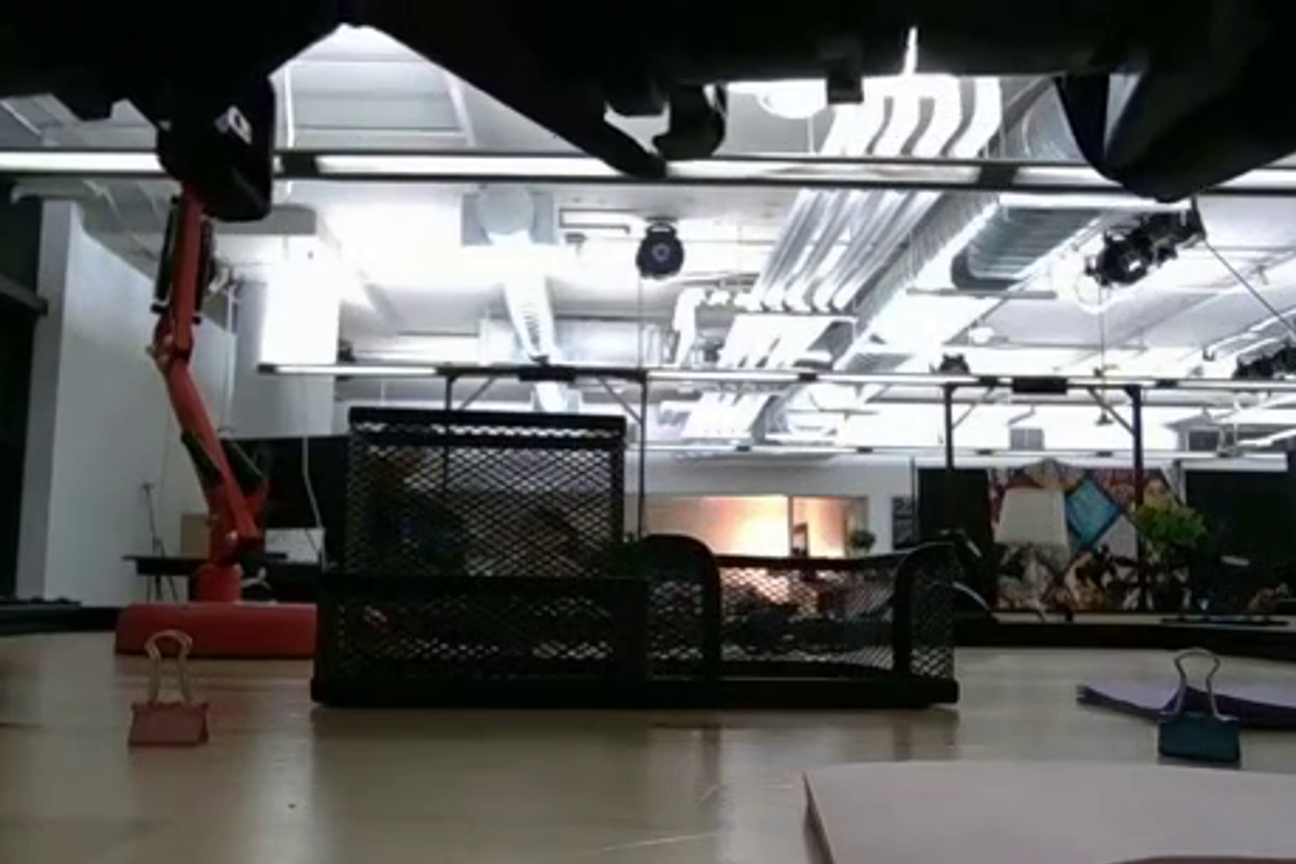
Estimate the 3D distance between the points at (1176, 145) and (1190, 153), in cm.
0.5
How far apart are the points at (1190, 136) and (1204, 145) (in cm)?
0.4
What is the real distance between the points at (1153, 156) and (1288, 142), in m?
0.029
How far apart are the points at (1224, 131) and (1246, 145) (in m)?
0.008
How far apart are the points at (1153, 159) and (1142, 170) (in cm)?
0.5
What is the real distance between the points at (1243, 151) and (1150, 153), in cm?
2.0
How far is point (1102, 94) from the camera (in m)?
0.240
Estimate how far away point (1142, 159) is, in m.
0.243
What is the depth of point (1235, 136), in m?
0.226
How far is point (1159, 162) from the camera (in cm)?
24.2
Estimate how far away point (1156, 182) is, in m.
0.249
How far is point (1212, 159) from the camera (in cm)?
23.6
